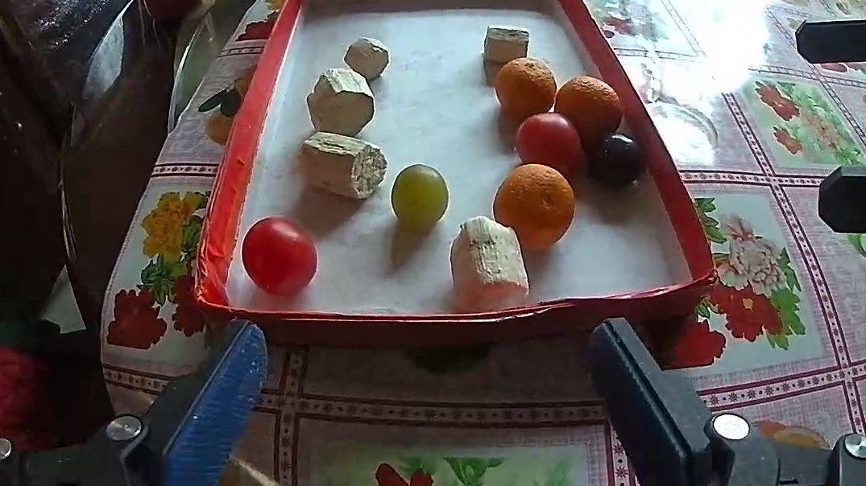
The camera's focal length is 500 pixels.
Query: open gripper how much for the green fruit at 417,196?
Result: Around 2.5 centimetres.
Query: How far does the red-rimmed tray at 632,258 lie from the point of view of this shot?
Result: Around 20.8 centimetres.
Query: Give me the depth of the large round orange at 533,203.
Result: Around 19.6 centimetres.
